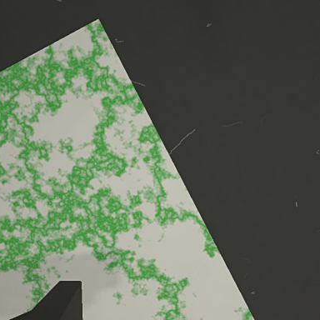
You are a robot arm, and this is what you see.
What depth does the camera see point (18, 22) at in inches?
About 7.4 inches
Give me the depth of point (139, 2). [inches]
About 7.4 inches
What is the depth value of point (317, 313) in inches?
About 8.2 inches
Estimate the camera's range to point (208, 108). [inches]
About 7.6 inches
